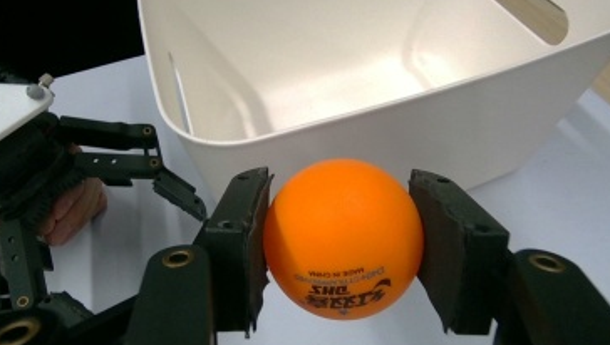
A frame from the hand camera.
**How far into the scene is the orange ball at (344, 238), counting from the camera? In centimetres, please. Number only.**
7.9

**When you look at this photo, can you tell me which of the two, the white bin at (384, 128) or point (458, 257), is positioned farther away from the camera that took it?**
white bin at (384, 128)

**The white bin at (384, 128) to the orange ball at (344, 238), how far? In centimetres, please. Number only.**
9.8

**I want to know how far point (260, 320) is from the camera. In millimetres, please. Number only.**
250

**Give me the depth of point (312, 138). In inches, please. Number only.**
6.1

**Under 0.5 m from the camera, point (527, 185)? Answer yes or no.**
Yes.

